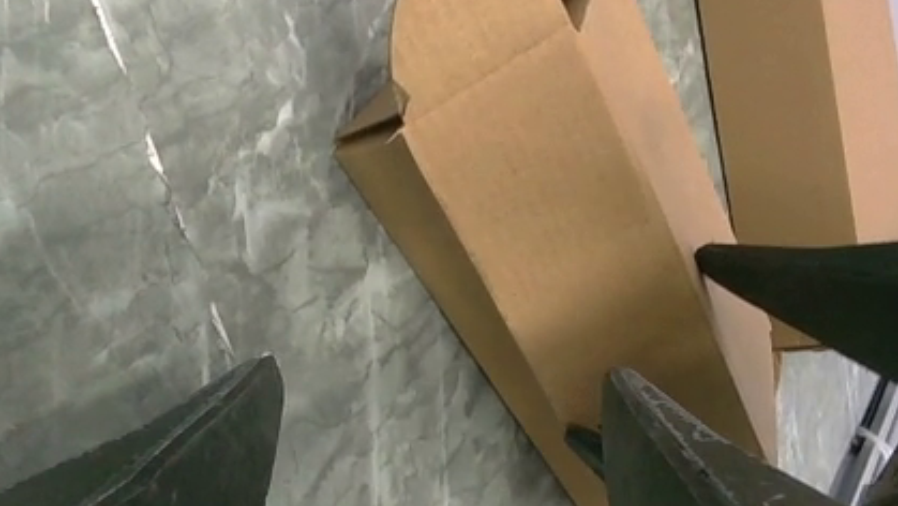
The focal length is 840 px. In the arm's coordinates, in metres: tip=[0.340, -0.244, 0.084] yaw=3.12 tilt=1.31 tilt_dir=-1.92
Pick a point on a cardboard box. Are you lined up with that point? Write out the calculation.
Cardboard box: at (819, 166)
Where the gripper would land if it went straight down: (209, 409)
Error right in the picture: about 0.302 m
Error up in the picture: about 0.150 m
Picture right, in the arm's axes = (cos(yaw), sin(yaw)) = (cos(3.12), sin(3.12)) = (-1.000, 0.022)
Picture up, in the arm's axes = (-sin(yaw), cos(yaw)) = (-0.022, -1.000)
Move = error right * picture right + error up * picture up = 0.302 * (-1.000, 0.022) + 0.150 * (-0.022, -1.000) = (-0.305, -0.143) m
Goal = tip + move = (0.340, -0.244) + (-0.305, -0.143) = (0.035, -0.387) m
Length of the move = sqrt((-0.305)^2 + (-0.143)^2) = 0.337 m
Lined up (within 0.02 m)? 0.337 >= 0.02, so no
